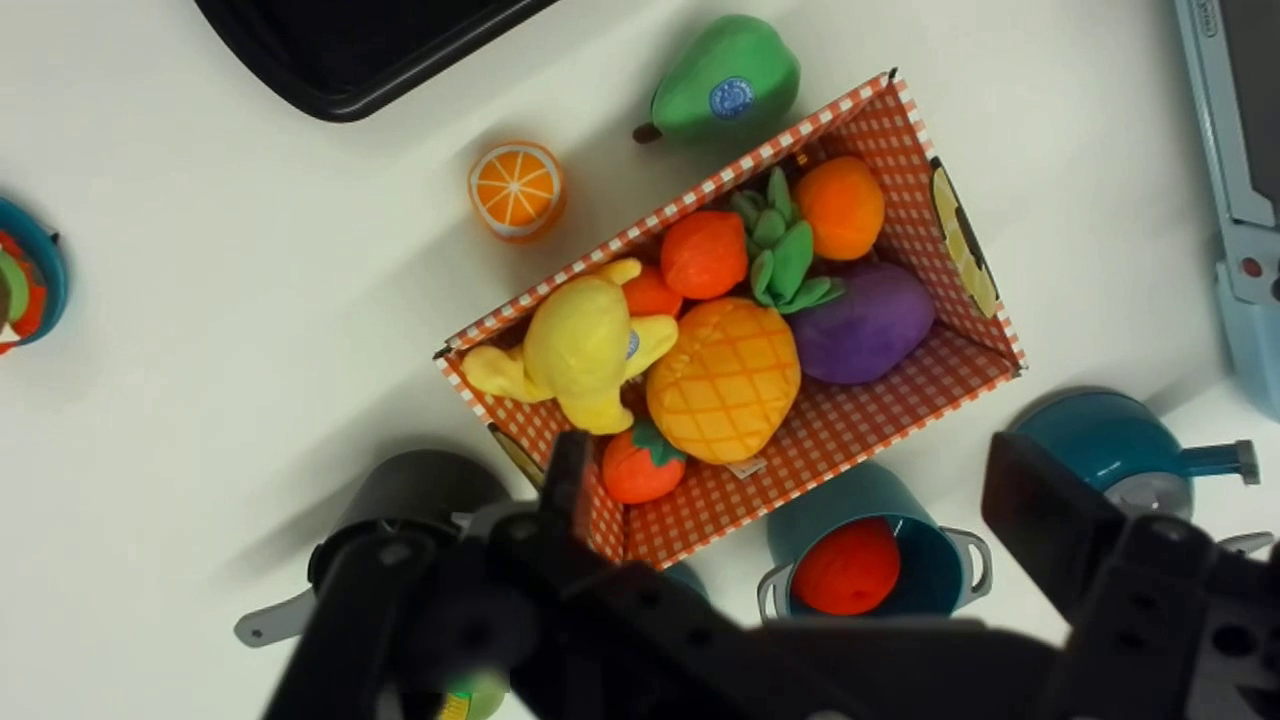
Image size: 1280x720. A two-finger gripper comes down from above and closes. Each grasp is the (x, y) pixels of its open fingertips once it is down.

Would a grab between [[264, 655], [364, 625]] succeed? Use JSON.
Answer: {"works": false, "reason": "misses"}

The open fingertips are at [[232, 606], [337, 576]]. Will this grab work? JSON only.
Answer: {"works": true}

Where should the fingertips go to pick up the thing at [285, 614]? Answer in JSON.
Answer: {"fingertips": [[269, 573], [310, 621]]}

